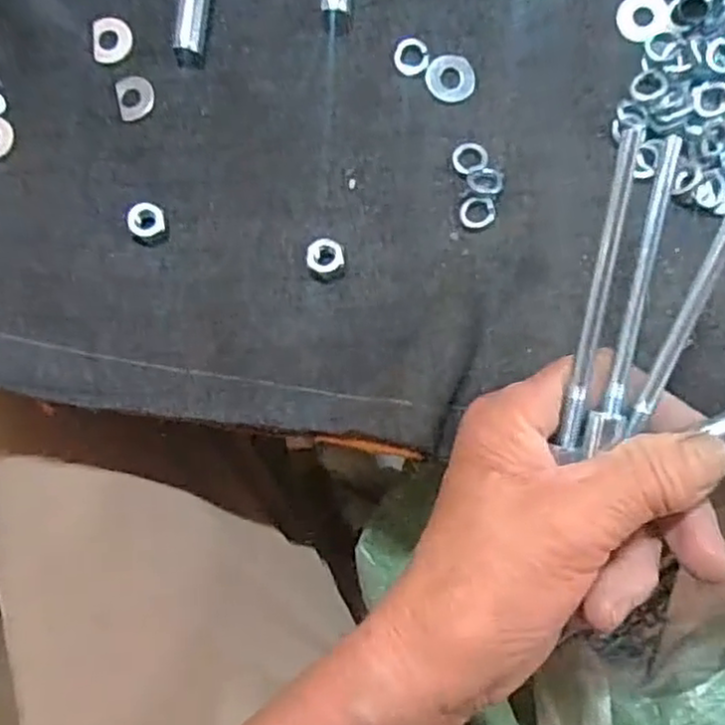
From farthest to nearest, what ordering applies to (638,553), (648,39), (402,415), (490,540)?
(648,39) → (402,415) → (638,553) → (490,540)

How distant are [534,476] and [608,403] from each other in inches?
1.40

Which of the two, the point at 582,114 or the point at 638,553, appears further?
the point at 582,114

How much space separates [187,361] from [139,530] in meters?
0.094

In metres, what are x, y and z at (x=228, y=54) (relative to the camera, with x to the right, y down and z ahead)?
(-0.052, -0.121, 0.290)

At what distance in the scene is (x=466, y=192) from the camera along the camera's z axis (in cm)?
27.3

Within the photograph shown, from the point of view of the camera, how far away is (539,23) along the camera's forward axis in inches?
11.17

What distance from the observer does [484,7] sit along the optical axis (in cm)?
28.5

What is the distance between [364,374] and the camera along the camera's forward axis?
0.847ft

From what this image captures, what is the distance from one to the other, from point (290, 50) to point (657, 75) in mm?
141

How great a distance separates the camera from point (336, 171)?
278 millimetres

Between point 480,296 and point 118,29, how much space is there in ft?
0.597

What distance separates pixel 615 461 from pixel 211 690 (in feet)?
0.681

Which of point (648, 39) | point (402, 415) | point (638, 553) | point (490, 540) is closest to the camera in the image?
point (490, 540)

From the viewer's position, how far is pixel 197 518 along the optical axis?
1.083 feet

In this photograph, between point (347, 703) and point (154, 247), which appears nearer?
point (347, 703)

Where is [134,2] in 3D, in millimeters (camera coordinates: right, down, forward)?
(-90, -143, 296)

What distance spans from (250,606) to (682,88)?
281 millimetres

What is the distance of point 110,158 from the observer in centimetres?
28.5

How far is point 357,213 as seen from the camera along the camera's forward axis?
27.4 cm

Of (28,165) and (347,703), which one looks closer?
(347,703)

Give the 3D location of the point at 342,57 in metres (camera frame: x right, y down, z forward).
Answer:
(-0.007, -0.118, 0.285)

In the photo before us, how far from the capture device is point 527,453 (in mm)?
214
